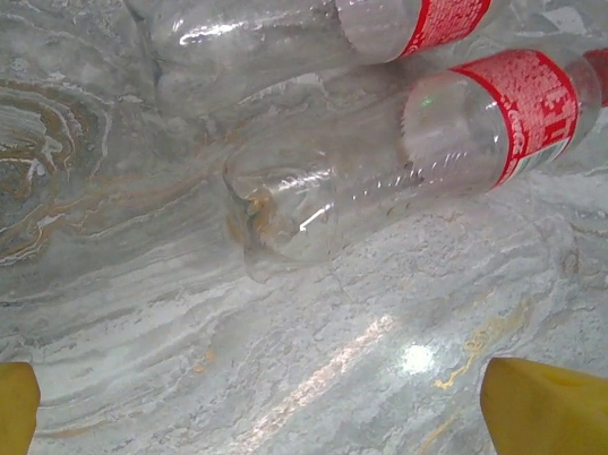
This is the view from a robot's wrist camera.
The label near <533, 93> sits 17.9 cm from the gripper's fingertips.
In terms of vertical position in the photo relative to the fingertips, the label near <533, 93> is further up.
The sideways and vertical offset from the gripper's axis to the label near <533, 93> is 11.9 cm right and 3.9 cm up.
